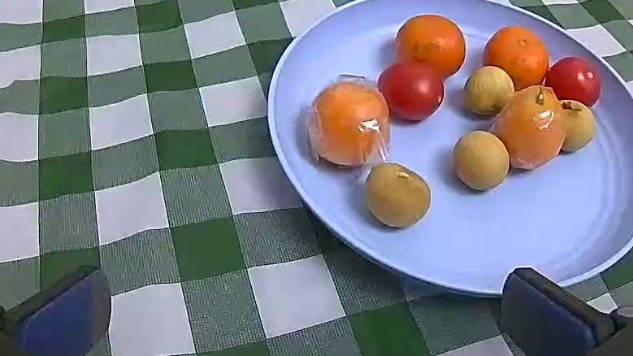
A curtain is lowered over the photo from its top edge. Which of the small yellow-green fruit @ (491, 88) or the small round yellow fruit @ (482, 161) gets covered first?
[A] the small round yellow fruit
[B] the small yellow-green fruit
[B] the small yellow-green fruit
Could the gripper sweep through the whole right half of the photo and hit the small round yellow fruit @ (482, 161)?
[A] yes
[B] no
[A] yes
To keep a napkin apart from the small round yellow fruit @ (482, 161), which side of the photo, left or right, should it be placed on?
[A] left
[B] right
[A] left
